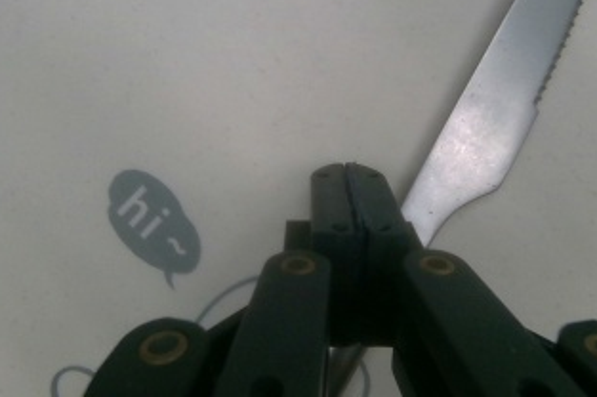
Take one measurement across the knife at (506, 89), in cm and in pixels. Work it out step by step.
Actual size ≈ 1.9 cm
Edges: (475, 72), (535, 105)
Size in pixels = √((535 − 475)² + (105 − 72)²) = 68 px
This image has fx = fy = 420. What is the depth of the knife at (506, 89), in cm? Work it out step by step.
Distance from the camera = focal length × actual size / size in pixels = 420 × 1.9 / 68 = 11.7 cm
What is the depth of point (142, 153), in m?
0.113
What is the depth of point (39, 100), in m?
0.113
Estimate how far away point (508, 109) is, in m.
0.113
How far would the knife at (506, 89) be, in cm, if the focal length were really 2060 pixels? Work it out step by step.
Distance from the camera = focal length × actual size / size in pixels = 2060 × 1.9 / 68 = 57.6 cm
